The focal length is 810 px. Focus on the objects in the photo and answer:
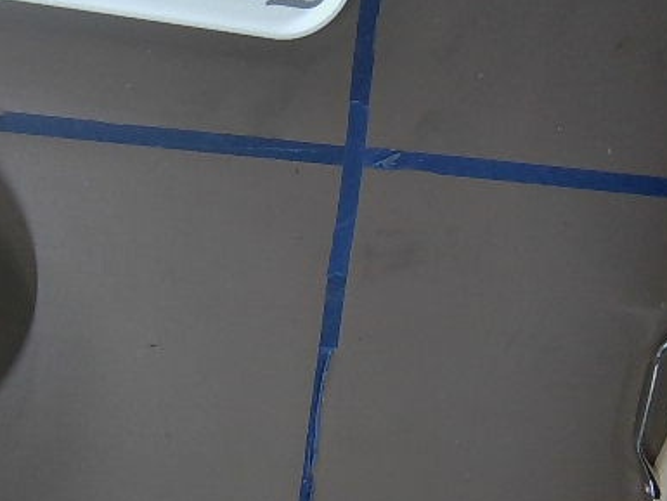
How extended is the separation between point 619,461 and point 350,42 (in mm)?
267

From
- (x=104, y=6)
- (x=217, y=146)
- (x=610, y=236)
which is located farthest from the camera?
(x=610, y=236)

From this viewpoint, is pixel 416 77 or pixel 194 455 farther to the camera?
pixel 194 455

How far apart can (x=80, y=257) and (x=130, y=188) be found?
0.145 ft

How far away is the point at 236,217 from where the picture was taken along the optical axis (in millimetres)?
404

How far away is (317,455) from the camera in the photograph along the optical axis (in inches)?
17.02

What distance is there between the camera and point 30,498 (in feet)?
1.390

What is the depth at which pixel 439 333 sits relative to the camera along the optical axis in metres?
0.425

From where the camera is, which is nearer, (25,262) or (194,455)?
(25,262)

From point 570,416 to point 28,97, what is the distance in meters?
0.325

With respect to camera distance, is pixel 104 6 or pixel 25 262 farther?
pixel 25 262

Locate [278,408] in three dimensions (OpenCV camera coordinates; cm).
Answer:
(-3.0, 8.4, 42.5)

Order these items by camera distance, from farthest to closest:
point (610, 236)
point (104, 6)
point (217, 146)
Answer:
1. point (610, 236)
2. point (217, 146)
3. point (104, 6)

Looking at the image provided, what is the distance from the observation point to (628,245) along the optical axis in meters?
0.424

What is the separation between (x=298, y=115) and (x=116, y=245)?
4.40 inches

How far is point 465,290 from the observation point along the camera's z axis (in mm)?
422

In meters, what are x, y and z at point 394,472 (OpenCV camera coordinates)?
(0.033, 0.121, 0.438)

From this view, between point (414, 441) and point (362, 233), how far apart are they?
0.388 ft

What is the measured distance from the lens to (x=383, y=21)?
392mm

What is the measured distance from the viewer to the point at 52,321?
0.406 metres

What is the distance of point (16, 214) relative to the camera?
1.294ft

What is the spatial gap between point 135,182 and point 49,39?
0.256 ft

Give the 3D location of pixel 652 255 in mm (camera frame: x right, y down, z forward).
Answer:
(163, 3, 426)
